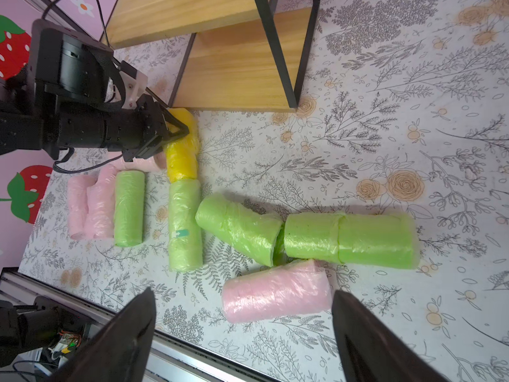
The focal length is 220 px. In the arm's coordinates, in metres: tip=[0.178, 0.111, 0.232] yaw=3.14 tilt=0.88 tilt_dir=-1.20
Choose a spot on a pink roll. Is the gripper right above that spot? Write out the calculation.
Pink roll: pixel (287, 290)
Where the gripper would land: (306, 282)
Gap right in the image ≈ -0.023 m
Gap up in the image ≈ -0.009 m
Image right, in the arm's axes = (cos(yaw), sin(yaw)) = (cos(3.14), sin(3.14)) = (-1.000, 0.002)
Image up, in the arm's axes = (-sin(yaw), cos(yaw)) = (-0.002, -1.000)
Move = gap right × image right + gap up × image up = -0.023 × (-1.000, 0.002) + (-0.009) × (-0.002, -1.000) = (0.023, 0.009) m
Target = tip + move = (0.178, 0.111) + (0.023, 0.009) = (0.201, 0.120) m
Distance to move = √(0.023² + 0.009²) = 0.025 m
Lined up (within 0.02 m)? 0.025 ≥ 0.02, so no
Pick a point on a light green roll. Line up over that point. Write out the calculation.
Light green roll: pixel (248, 230)
Where the gripper would land: (306, 282)
Gap right in the image ≈ -0.069 m
Gap up in the image ≈ 0.059 m
Image right, in the arm's axes = (cos(yaw), sin(yaw)) = (cos(3.14), sin(3.14)) = (-1.000, 0.002)
Image up, in the arm's axes = (-sin(yaw), cos(yaw)) = (-0.002, -1.000)
Move = gap right × image right + gap up × image up = -0.069 × (-1.000, 0.002) + 0.059 × (-0.002, -1.000) = (0.069, -0.059) m
Target = tip + move = (0.178, 0.111) + (0.069, -0.059) = (0.247, 0.052) m
Distance to move = √(0.069² + (-0.059)²) = 0.091 m
Lined up already (within 0.02 m)? 0.091 ≥ 0.02, so no
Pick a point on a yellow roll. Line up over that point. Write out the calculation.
Yellow roll: pixel (181, 150)
Where the gripper would land: (306, 282)
Gap right in the image ≈ -0.199 m
Gap up in the image ≈ 0.199 m
Image right, in the arm's axes = (cos(yaw), sin(yaw)) = (cos(3.14), sin(3.14)) = (-1.000, 0.002)
Image up, in the arm's axes = (-sin(yaw), cos(yaw)) = (-0.002, -1.000)
Move = gap right × image right + gap up × image up = -0.199 × (-1.000, 0.002) + 0.199 × (-0.002, -1.000) = (0.199, -0.199) m
Target = tip + move = (0.178, 0.111) + (0.199, -0.199) = (0.377, -0.088) m
Distance to move = √(0.199² + (-0.199)²) = 0.281 m
Lined up already (within 0.02 m)? 0.281 ≥ 0.02, so no
